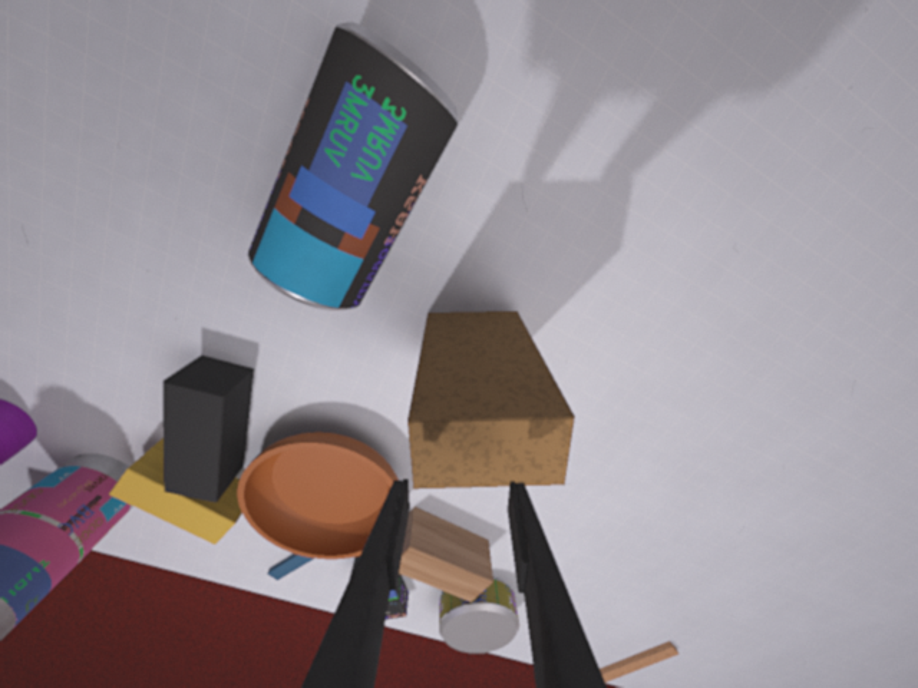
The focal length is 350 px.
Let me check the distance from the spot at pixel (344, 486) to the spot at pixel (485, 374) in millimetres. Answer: 214 mm
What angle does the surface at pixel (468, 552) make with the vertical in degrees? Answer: 0 degrees
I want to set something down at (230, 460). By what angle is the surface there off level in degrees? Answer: 90 degrees
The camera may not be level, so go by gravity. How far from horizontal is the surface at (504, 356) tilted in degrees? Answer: 90 degrees
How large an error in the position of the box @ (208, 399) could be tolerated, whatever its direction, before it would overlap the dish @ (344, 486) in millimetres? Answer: 11 mm
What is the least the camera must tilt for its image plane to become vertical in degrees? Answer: 66 degrees
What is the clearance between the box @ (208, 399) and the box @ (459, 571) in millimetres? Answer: 151 mm
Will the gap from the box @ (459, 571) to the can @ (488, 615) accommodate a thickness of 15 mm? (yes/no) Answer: Yes
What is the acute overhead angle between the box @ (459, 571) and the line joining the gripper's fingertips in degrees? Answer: 33 degrees
